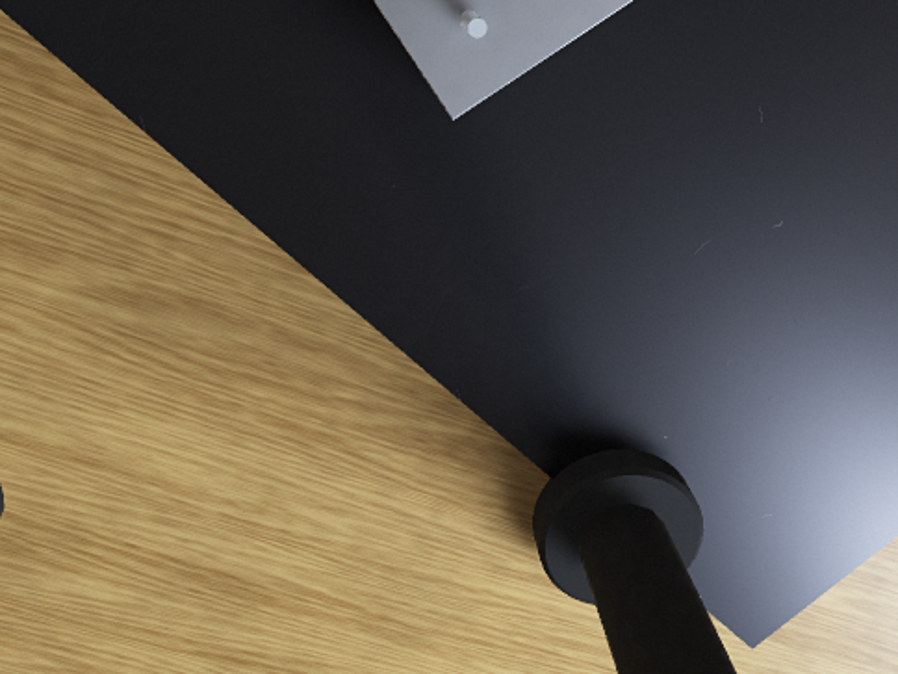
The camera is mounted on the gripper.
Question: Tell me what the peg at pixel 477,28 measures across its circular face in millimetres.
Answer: 7 millimetres.

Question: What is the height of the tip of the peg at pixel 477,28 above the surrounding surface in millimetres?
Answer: 32 millimetres.

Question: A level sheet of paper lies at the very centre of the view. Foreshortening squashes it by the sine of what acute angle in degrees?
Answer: 64°.

